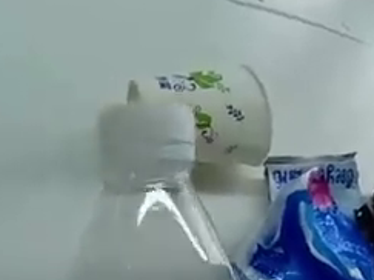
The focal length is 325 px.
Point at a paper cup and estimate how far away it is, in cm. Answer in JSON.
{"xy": [216, 111], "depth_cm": 18.9}
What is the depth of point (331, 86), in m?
0.349
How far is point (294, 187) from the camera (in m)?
0.179
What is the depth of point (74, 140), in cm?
22.3
